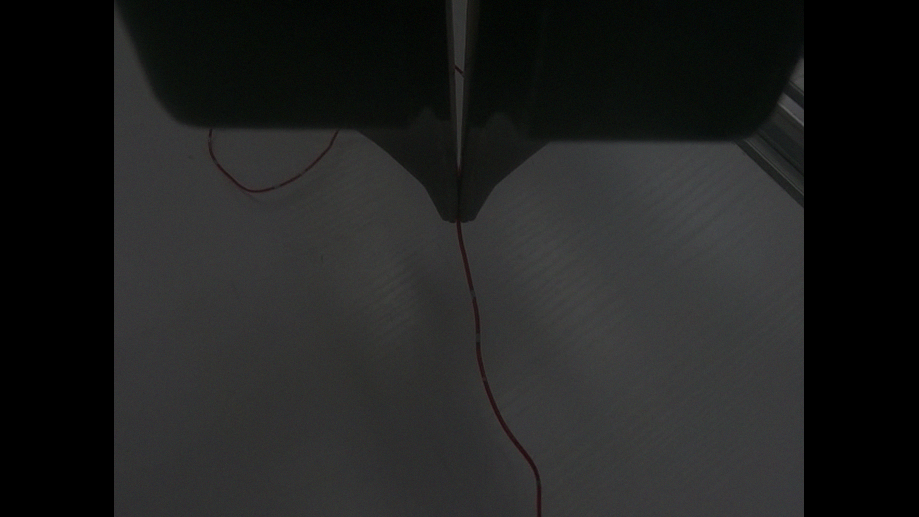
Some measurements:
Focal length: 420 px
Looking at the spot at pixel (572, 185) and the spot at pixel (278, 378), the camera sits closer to the spot at pixel (278, 378).
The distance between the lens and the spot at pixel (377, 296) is 19.9cm.
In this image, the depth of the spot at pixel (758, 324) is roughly 19.5cm.
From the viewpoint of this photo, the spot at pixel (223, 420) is 18.0cm away.
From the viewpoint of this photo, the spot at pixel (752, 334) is 19.3cm away.
